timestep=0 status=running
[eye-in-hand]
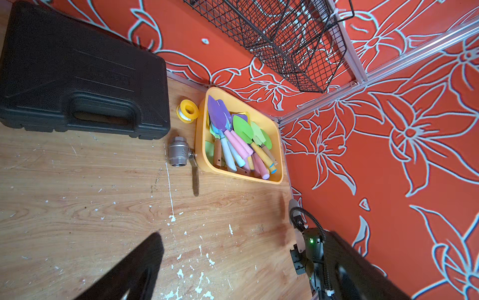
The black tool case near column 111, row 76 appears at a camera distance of 32.1 cm.
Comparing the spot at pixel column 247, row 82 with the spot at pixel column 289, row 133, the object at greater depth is the spot at pixel column 289, row 133.
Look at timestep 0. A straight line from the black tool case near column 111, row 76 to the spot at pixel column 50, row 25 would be 10.3 cm long.
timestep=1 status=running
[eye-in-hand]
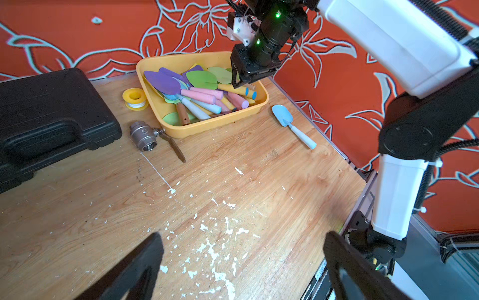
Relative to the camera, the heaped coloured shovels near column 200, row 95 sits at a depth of 49.5 cm.
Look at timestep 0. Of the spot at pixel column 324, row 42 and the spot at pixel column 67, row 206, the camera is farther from the spot at pixel column 324, row 42.
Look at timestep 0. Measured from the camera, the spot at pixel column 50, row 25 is 27.9 cm away.
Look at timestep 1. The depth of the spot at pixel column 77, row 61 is 43.5 cm.
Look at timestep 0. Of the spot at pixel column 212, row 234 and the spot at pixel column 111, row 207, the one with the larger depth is the spot at pixel column 212, row 234.
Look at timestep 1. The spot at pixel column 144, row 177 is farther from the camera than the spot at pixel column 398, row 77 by 14.9 cm.
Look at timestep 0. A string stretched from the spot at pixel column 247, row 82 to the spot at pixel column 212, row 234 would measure 48.5 cm.
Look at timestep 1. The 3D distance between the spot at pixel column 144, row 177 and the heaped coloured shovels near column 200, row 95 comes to 25.6 cm.
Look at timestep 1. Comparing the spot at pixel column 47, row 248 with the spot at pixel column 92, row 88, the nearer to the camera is the spot at pixel column 47, row 248.
